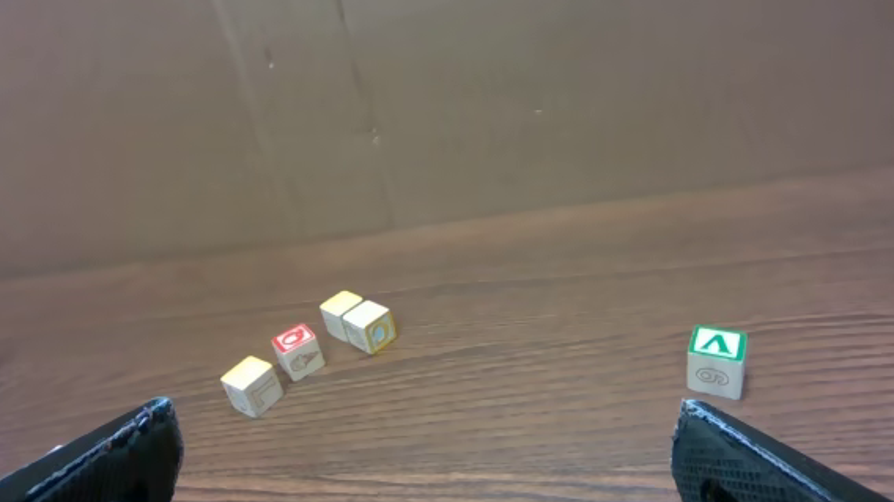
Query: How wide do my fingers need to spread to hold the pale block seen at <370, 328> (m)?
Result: about 0.041 metres
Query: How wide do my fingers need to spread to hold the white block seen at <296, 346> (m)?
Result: about 0.033 metres
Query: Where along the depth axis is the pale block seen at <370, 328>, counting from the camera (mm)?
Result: about 420 millimetres
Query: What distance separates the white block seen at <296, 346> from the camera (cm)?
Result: about 41.0 centimetres
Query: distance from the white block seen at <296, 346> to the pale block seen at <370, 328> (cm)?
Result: about 6.1 centimetres
